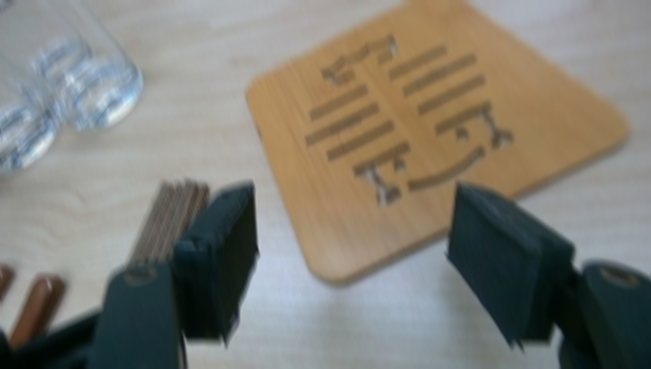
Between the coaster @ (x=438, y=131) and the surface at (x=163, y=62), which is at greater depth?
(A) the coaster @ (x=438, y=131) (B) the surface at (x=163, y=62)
B

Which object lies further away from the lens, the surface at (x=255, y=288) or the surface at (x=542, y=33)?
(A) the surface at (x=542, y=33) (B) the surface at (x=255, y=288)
A

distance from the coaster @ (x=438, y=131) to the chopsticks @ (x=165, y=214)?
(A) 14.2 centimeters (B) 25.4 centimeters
A

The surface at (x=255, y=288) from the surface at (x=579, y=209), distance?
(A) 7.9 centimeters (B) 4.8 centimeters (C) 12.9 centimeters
C

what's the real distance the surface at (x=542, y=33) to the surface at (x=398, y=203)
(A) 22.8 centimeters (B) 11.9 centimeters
B

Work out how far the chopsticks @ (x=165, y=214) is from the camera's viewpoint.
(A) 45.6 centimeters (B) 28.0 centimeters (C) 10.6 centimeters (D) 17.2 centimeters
D

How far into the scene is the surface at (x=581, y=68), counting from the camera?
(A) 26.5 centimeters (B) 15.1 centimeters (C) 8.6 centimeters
B

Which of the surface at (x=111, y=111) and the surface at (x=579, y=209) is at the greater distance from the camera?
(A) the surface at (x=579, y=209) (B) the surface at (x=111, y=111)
B

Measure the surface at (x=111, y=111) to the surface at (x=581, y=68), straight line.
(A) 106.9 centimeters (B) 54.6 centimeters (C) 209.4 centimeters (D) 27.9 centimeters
D

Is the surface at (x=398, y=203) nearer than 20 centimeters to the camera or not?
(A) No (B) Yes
B

